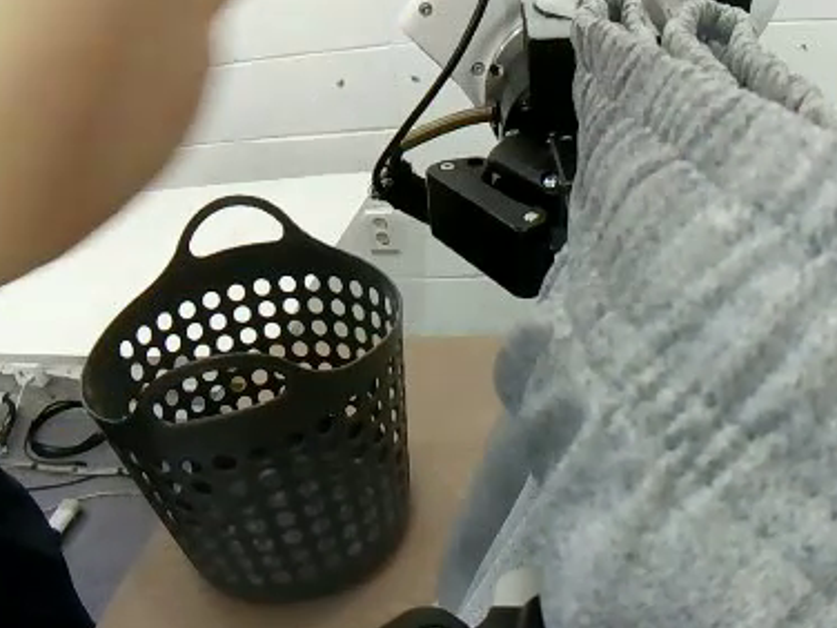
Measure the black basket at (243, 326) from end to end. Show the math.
Physical span ≈ 27.8 cm
Endpoints: (134, 301), (408, 515)
Apparent span = √((408 − 134)² + (515 − 301)²) = 348 px
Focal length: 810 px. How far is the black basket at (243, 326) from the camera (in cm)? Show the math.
Distance from the camera = focal length × physical span / apparent span = 810 × 27.8 / 348 = 64.7 cm
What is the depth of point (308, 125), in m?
1.910
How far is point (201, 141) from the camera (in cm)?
195.9
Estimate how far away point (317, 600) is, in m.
0.566
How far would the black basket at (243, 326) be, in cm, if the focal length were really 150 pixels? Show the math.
Distance from the camera = focal length × physical span / apparent span = 150 × 27.8 / 348 = 12.0 cm
